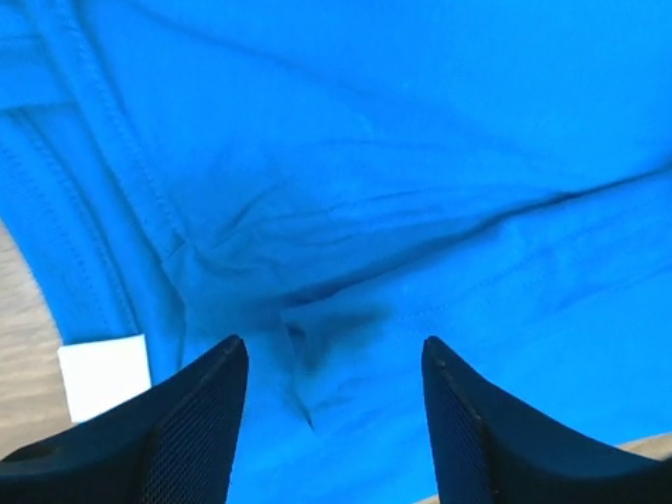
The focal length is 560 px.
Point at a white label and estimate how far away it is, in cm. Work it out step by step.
Location: (106, 371)
Endpoints: (64, 385), (149, 373)
Size in pixels = sqrt((149 - 64)^2 + (385 - 373)^2) = 86 px
Real size: about 2.5 cm
Depth = focal length * real size / size in pixels = 560 * 2.5 / 86 = 16.3 cm
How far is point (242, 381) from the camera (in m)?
0.144
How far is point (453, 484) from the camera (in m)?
0.105
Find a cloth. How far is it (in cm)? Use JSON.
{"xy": [333, 157], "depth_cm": 16.1}
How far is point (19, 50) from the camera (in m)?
0.132
